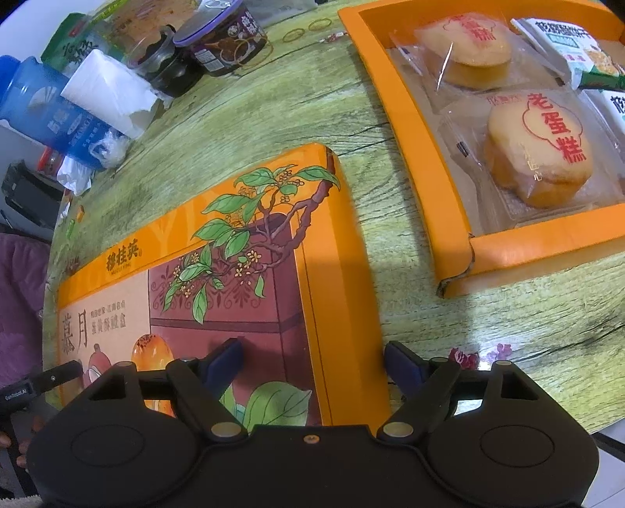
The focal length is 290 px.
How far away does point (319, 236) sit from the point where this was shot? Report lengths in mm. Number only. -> 133
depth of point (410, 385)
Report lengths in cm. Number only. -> 9.7
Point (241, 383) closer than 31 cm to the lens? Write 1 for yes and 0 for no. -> 1
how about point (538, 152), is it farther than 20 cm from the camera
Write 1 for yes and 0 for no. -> 0
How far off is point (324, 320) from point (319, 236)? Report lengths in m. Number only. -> 0.038
